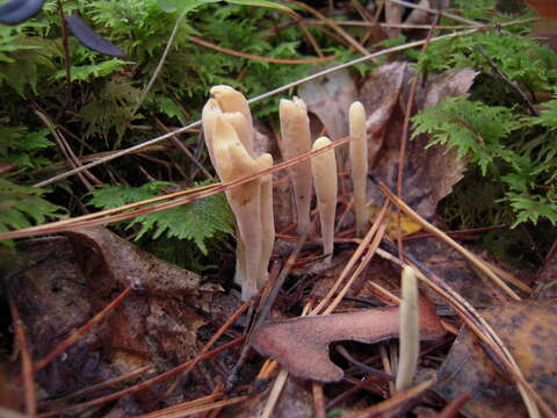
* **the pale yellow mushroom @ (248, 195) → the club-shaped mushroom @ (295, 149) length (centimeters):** 2.6
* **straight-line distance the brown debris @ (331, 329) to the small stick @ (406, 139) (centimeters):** 7.8
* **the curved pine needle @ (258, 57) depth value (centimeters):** 22.1
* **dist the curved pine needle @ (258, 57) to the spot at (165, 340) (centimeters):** 9.9
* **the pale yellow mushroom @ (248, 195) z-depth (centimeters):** 16.2
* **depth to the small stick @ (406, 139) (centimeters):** 21.9
